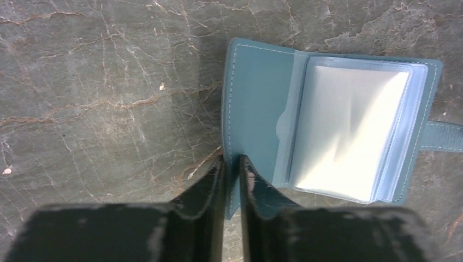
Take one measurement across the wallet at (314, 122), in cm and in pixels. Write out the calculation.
Actual size ≈ 13.3 cm
Edge pixels: (221, 128), (428, 115)
Size in pixels = √((428 - 221)² + (128 - 115)²) = 207 px
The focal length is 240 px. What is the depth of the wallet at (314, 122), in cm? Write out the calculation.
Depth = focal length × actual size / size in pixels = 240 × 13.3 / 207 = 15.4 cm
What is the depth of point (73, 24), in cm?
13.1
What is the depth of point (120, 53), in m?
0.140
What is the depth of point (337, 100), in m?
0.157
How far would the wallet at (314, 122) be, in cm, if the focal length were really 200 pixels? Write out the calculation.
Depth = focal length × actual size / size in pixels = 200 × 13.3 / 207 = 12.9 cm
